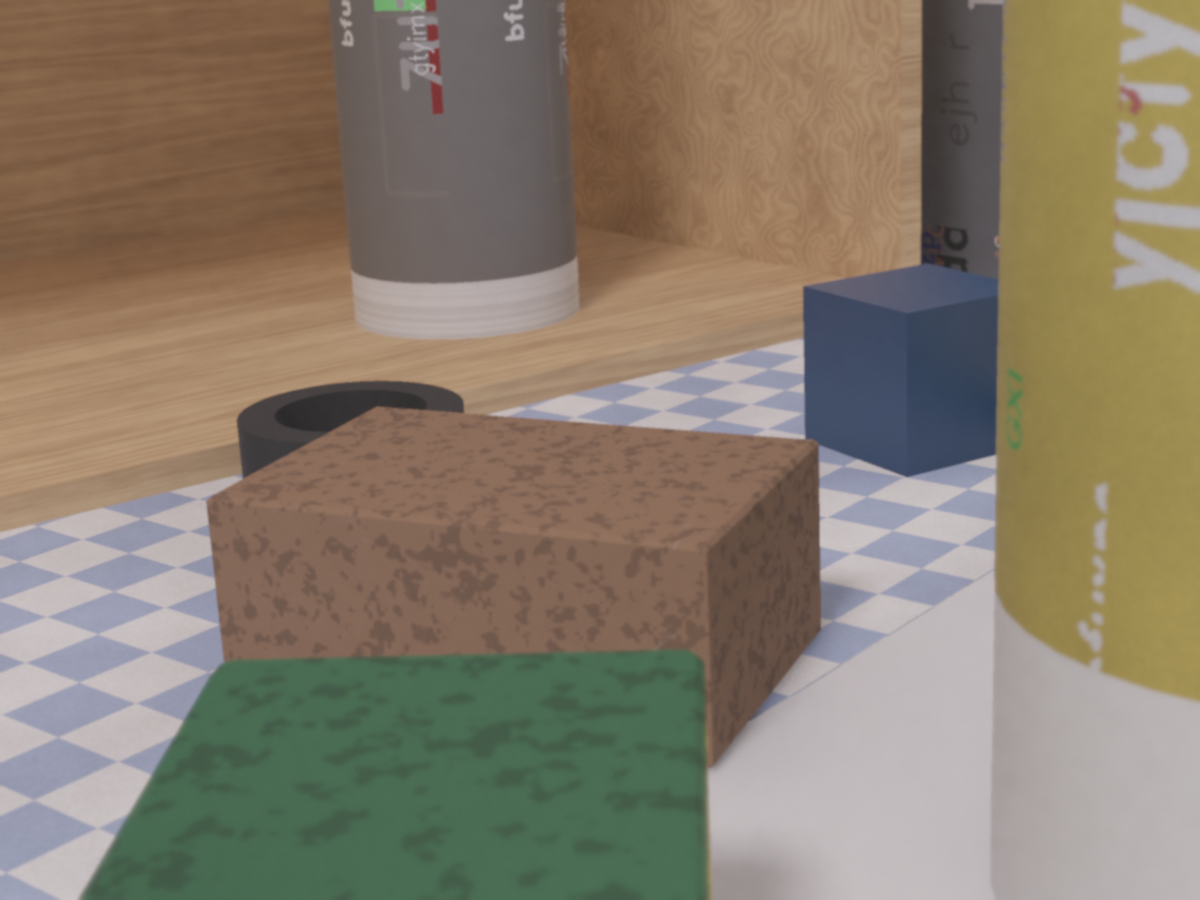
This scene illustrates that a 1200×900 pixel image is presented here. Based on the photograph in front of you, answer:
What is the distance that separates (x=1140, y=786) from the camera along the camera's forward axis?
0.208 meters

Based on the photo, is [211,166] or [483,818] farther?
[211,166]

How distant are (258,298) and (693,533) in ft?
1.059

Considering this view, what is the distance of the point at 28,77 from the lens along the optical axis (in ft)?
2.091

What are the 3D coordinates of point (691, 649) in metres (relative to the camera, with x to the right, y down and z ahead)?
(0.013, 0.028, 0.273)

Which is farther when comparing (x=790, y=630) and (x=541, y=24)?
(x=541, y=24)

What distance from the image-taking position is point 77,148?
653 millimetres

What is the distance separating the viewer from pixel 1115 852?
0.697 feet

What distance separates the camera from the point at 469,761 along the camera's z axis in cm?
19.3

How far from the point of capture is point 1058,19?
197 millimetres

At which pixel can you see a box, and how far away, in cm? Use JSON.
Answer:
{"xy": [528, 547], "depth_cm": 27.9}

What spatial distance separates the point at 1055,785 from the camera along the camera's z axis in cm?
21.9

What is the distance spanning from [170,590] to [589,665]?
0.164 m

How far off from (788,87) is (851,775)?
0.326 metres

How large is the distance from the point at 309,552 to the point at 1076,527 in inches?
5.12

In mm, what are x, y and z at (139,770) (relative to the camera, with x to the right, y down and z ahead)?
(-69, 48, 286)

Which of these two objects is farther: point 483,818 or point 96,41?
point 96,41

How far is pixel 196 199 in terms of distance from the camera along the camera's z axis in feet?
2.241
